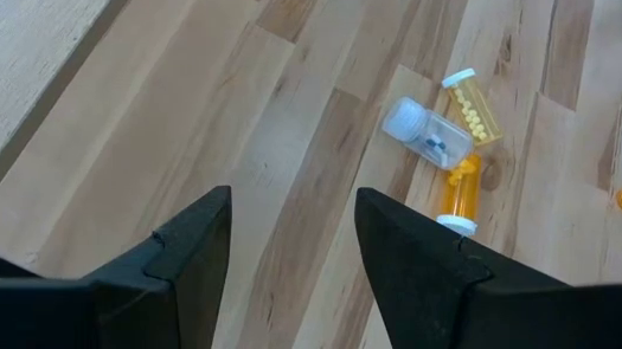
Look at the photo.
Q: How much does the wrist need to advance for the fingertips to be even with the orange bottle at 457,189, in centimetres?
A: 17.3
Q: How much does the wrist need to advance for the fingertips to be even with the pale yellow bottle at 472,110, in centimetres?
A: 22.1
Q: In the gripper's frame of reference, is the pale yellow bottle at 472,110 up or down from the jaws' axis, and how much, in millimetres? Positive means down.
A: 33
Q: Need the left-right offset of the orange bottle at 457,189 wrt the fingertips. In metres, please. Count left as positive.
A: -0.141
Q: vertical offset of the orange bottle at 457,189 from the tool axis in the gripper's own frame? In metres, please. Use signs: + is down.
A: 0.085
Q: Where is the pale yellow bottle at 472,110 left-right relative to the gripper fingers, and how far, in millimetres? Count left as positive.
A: -167
